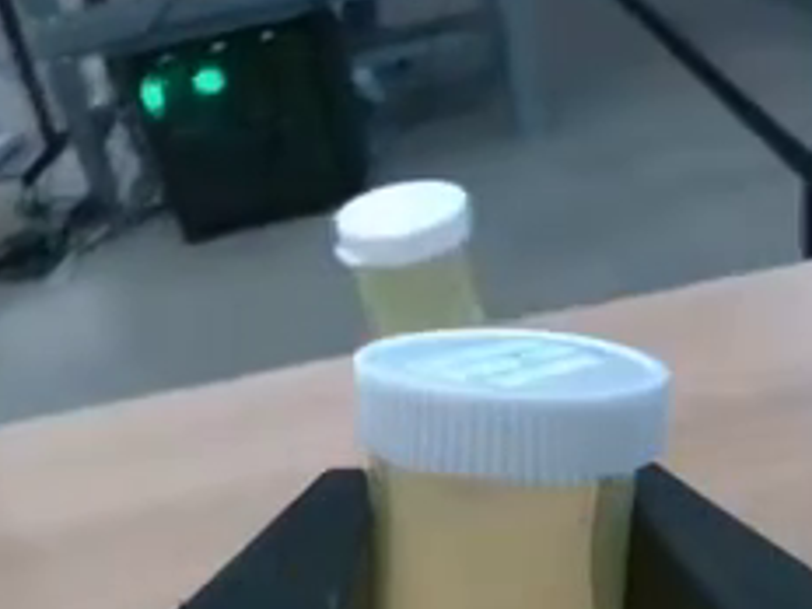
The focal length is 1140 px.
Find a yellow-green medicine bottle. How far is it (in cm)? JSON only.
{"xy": [404, 225], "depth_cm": 22.5}
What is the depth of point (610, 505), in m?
0.095
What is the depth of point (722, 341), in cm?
27.6
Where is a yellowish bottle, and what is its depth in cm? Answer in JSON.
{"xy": [512, 418], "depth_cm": 9.1}
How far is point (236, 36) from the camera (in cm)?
258.9
